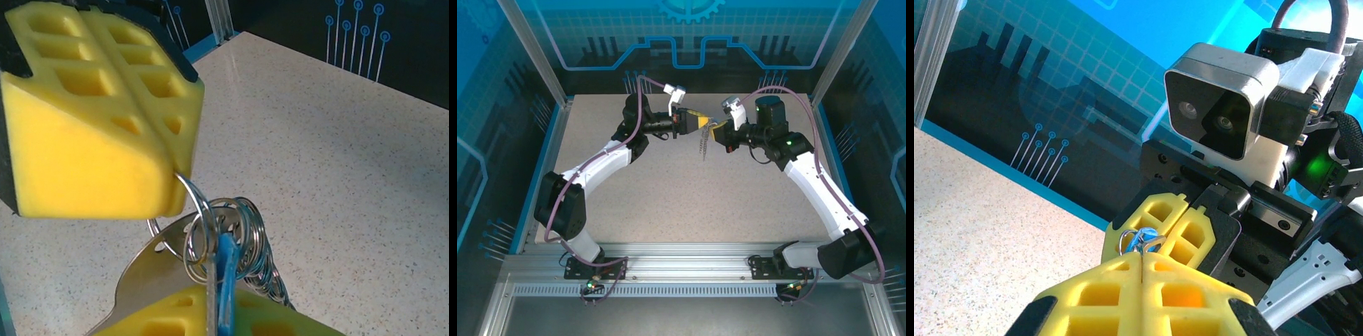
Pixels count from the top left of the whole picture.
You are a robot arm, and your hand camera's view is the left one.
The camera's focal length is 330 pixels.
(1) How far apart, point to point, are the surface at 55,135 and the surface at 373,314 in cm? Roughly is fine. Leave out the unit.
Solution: 39
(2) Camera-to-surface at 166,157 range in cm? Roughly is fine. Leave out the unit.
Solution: 7
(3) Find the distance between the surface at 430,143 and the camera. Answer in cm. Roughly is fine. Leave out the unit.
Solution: 49
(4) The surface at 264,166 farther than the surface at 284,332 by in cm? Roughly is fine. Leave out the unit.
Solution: 46
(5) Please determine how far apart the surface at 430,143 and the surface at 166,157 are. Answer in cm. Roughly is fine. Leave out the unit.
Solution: 53
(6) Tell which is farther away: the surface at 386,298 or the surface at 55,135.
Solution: surface at 386,298
